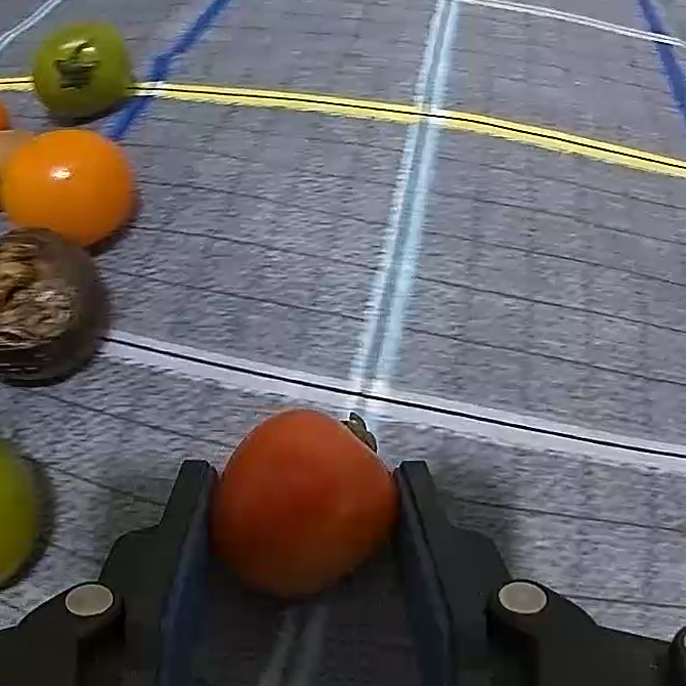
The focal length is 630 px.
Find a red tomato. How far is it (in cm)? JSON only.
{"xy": [304, 504], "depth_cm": 9.9}
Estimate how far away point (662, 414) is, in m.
0.13
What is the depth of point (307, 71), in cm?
22.5
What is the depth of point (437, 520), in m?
0.09
